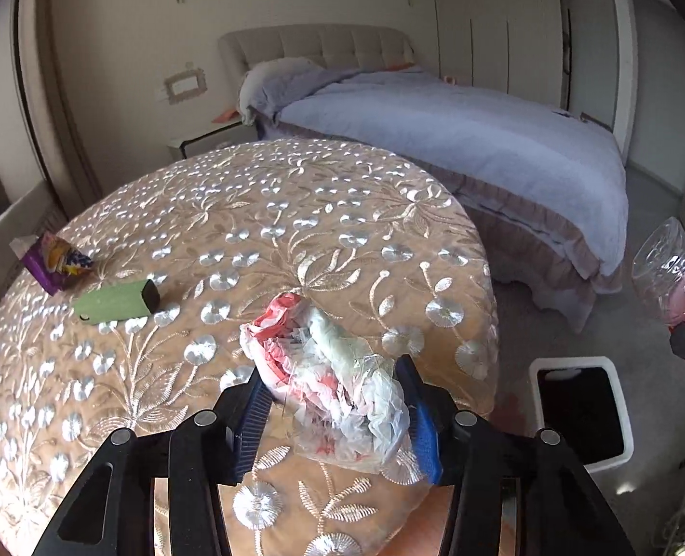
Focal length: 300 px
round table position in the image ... x=283, y=219
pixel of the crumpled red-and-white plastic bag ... x=331, y=378
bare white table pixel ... no bare white table visible
